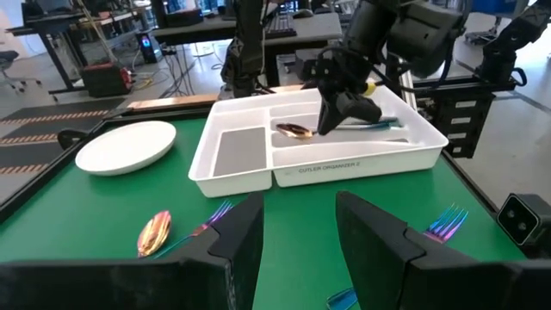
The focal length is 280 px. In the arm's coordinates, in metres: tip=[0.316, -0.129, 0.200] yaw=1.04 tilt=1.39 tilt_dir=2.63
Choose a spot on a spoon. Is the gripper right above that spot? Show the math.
Spoon: pixel (154, 232)
Where the gripper would land: below the picture
Gap right in the picture ≈ -0.194 m
Gap up in the picture ≈ 0.183 m
Picture right, in the arm's axes = (cos(yaw), sin(yaw)) = (cos(1.04), sin(1.04)) = (0.506, 0.862)
Picture up, in the arm's axes = (-sin(yaw), cos(yaw)) = (-0.862, 0.506)
Move = gap right × picture right + gap up × picture up = -0.194 × (0.506, 0.862) + 0.183 × (-0.862, 0.506) = (-0.256, -0.075) m
New position = tip + move = (0.316, -0.129) + (-0.256, -0.075) = (0.060, -0.204) m
Length of the move = √((-0.256)² + (-0.075)²) = 0.267 m
Lined up (within 0.02 m)? 0.267 ≥ 0.02, so no
